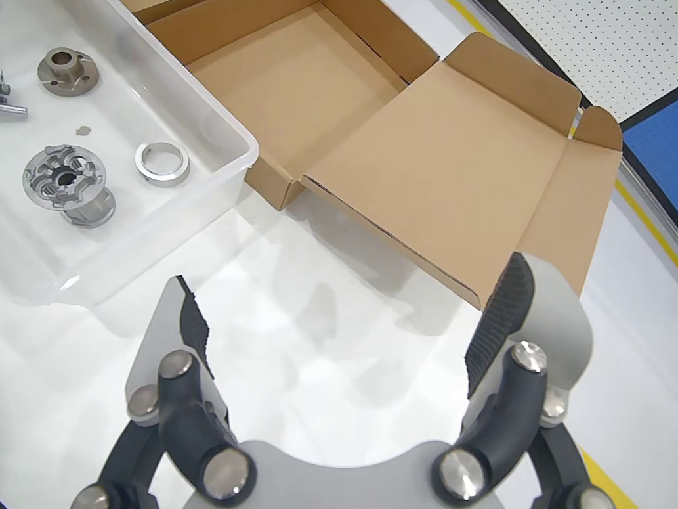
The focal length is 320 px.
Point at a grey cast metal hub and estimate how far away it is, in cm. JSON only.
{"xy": [63, 179], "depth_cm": 24.4}
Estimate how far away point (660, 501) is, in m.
1.081
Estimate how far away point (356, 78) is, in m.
0.454
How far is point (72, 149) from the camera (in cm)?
24.6
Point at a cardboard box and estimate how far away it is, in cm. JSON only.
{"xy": [455, 157], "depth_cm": 36.6}
